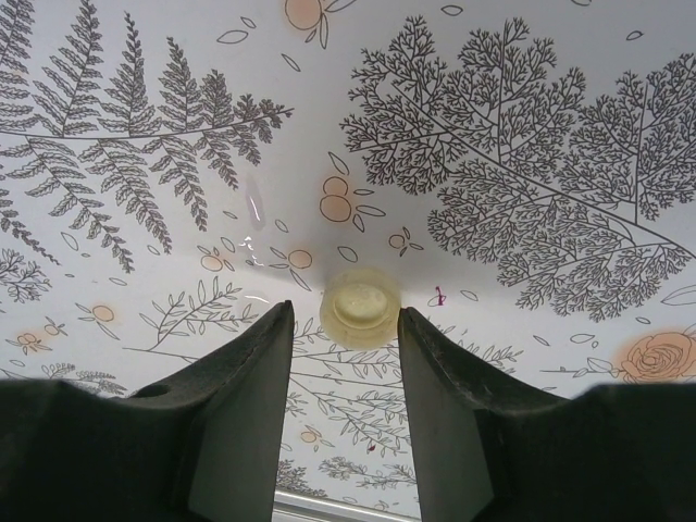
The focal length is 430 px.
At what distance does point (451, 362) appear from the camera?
9.3 centimetres

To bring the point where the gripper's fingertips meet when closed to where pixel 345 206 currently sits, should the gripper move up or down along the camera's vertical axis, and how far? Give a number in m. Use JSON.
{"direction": "up", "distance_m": 0.037}

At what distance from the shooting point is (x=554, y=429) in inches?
1.69

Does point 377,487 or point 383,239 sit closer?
point 383,239

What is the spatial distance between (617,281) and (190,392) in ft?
0.485

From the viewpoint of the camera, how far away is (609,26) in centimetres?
11.6

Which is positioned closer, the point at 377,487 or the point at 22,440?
the point at 22,440

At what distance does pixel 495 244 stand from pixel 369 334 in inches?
2.18

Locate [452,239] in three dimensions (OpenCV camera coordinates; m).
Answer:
(0.036, -0.007, 0.150)

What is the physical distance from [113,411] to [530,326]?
155 mm

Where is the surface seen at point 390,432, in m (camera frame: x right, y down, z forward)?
(0.019, 0.081, 0.199)

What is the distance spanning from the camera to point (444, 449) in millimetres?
77

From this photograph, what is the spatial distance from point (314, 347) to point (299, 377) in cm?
1.9

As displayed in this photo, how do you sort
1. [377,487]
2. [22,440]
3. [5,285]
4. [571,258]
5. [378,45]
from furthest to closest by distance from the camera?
1. [377,487]
2. [5,285]
3. [571,258]
4. [378,45]
5. [22,440]

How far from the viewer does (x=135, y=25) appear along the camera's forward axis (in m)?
0.124

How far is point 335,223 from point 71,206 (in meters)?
0.096

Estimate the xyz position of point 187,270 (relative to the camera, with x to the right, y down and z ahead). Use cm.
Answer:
(-6.2, 0.4, 16.3)

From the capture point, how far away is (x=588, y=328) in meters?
0.164

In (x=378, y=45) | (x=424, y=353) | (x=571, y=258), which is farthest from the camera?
(x=571, y=258)

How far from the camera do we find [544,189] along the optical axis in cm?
13.9

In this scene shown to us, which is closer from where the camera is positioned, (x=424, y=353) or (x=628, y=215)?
(x=424, y=353)

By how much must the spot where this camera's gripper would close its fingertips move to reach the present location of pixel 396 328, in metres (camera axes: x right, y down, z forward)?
(0.019, 0.007, 0.014)

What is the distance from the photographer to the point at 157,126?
0.452ft

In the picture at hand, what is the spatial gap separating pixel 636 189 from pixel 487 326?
69mm

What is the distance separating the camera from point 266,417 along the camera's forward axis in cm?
10.0

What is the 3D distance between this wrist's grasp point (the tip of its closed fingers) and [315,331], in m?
0.029

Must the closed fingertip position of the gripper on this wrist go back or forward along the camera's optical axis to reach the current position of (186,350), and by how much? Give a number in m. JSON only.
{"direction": "forward", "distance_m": 0.034}
